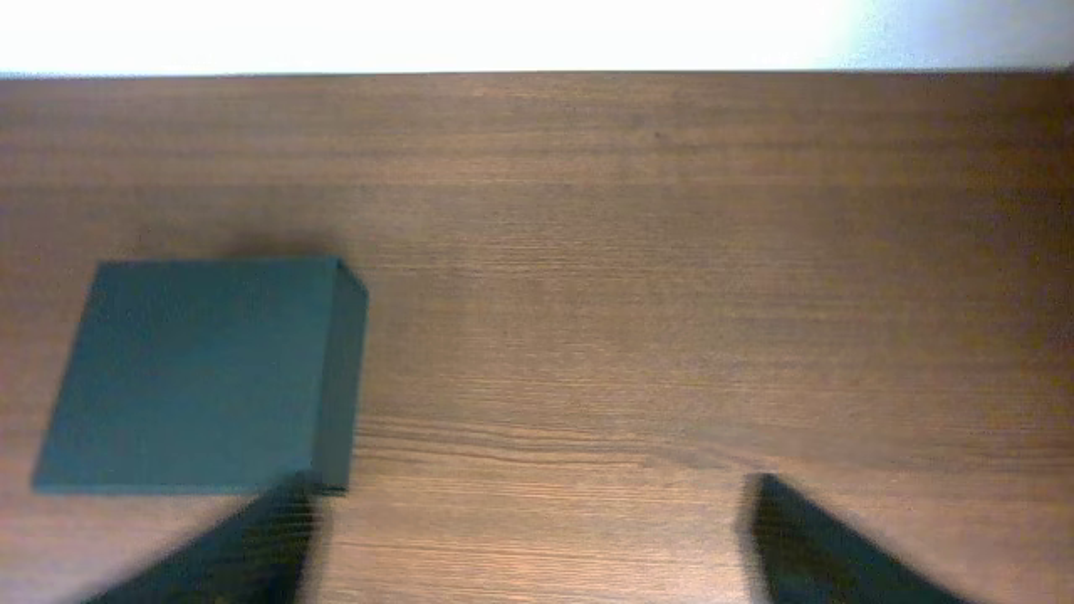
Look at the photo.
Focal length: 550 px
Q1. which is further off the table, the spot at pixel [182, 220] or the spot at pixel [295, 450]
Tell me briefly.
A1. It's the spot at pixel [295, 450].

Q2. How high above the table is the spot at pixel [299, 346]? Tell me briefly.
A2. Its height is 0.082 meters.

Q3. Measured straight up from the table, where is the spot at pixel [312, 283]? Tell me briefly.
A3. Its height is 0.083 meters.

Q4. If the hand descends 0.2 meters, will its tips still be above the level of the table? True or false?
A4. true

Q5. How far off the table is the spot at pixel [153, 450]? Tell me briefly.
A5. It's 0.082 meters up.

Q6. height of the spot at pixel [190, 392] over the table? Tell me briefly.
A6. It's 0.082 meters up.

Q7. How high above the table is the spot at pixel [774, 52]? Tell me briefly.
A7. It's 0.027 meters up.

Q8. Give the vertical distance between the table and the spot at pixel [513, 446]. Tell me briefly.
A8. It's 0.000 meters up.

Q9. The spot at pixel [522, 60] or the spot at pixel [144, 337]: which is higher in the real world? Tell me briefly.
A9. The spot at pixel [144, 337] is higher.

